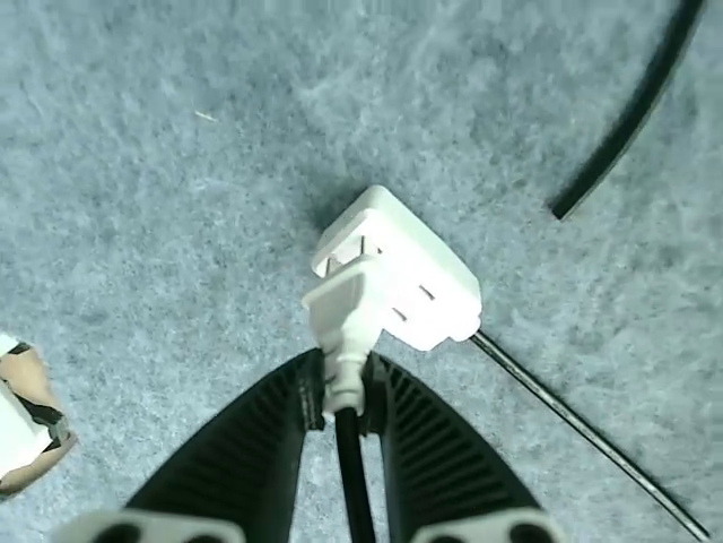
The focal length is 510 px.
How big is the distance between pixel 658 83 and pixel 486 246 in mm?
64

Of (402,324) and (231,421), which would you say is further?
(402,324)

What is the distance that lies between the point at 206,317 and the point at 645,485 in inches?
7.05

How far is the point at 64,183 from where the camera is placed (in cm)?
17.3

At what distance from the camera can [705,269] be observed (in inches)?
6.19

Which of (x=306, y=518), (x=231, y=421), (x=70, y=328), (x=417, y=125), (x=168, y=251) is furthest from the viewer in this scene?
(x=306, y=518)

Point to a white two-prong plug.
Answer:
(345, 317)

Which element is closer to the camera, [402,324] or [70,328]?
[402,324]

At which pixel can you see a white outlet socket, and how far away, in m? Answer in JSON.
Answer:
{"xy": [416, 275], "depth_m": 0.150}

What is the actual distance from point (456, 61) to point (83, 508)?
26.6cm

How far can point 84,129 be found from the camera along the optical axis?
16.3 centimetres

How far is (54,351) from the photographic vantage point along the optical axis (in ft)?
0.672

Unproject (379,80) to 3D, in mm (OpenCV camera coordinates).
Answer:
(1, -55, 146)

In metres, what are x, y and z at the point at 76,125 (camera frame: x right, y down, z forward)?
(-0.095, -0.047, 0.162)

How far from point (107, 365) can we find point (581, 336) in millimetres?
182

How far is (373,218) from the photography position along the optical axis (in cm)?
14.2

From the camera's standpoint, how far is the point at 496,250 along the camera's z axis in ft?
0.537

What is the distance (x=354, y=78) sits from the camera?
0.146 m

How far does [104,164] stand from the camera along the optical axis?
0.168 m
